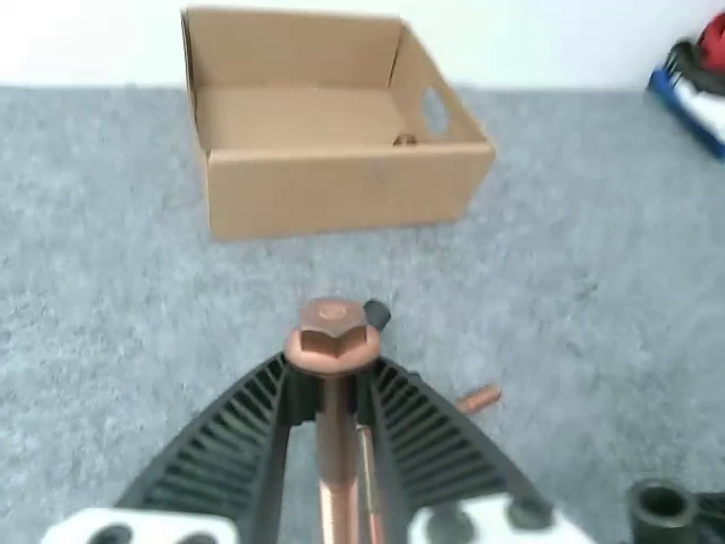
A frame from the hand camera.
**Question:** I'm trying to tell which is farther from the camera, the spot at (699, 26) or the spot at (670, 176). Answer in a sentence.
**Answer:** Between the spot at (699, 26) and the spot at (670, 176), the one lying at greater depth is the spot at (699, 26).

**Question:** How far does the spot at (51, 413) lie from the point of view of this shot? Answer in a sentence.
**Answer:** From the viewpoint of this photo, the spot at (51, 413) is 24.6 cm away.

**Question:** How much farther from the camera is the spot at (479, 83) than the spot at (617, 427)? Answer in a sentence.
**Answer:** In this image, the spot at (479, 83) is behind the spot at (617, 427) by roughly 24.8 cm.

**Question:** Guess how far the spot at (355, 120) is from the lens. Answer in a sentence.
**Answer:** The spot at (355, 120) lies at roughly 45.8 cm from the camera.

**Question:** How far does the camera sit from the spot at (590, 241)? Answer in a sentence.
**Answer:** As far as I can tell, the spot at (590, 241) is 41.0 cm from the camera.

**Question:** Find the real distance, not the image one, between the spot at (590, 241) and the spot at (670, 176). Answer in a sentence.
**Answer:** The spot at (590, 241) and the spot at (670, 176) are 16.1 cm apart.

